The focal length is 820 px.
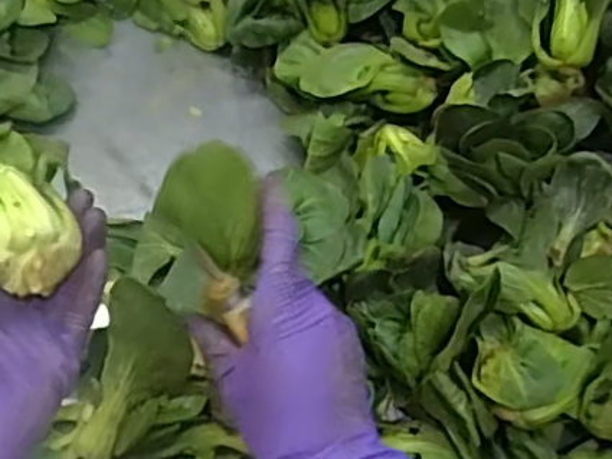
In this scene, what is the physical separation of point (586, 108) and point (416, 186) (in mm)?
135

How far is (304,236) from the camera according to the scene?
0.642 meters

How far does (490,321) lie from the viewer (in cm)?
60.9

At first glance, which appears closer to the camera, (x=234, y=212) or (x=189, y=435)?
(x=234, y=212)

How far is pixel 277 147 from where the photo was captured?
764 millimetres

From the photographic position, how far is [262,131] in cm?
76.7

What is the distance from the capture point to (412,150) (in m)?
0.668

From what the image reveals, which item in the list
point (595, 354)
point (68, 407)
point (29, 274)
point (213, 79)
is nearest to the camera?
point (29, 274)

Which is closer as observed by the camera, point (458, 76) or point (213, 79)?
point (458, 76)

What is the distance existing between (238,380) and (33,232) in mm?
128

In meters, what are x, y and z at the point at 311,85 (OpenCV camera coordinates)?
(0.005, -0.120, 0.680)

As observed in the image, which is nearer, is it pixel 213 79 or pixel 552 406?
pixel 552 406

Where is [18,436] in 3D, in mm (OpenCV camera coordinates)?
(-138, 99, 400)

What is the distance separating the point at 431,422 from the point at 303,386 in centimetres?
22.7

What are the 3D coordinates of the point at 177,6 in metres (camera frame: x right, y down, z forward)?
(-0.123, -0.214, 0.785)

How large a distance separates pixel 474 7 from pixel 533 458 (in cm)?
33.3

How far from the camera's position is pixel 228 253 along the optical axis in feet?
1.443

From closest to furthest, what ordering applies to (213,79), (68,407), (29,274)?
(29,274) → (68,407) → (213,79)

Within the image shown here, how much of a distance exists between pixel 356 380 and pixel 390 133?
0.999 feet

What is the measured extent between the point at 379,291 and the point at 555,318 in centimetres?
12.7

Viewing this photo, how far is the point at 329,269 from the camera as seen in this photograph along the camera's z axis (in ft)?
1.985

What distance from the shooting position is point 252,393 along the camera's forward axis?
0.417 metres

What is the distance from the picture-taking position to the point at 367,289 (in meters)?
0.606
